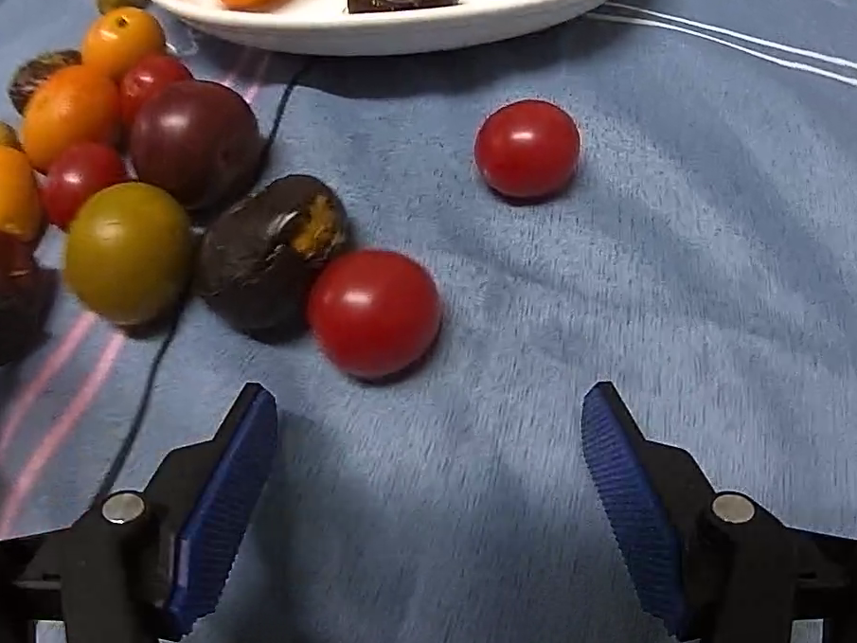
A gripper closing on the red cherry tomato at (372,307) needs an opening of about 0.029 meters.
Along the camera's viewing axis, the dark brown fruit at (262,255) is 0.128 meters out.
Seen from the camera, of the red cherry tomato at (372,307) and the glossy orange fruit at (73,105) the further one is the glossy orange fruit.
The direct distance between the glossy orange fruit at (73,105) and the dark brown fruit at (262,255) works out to 0.110 meters.
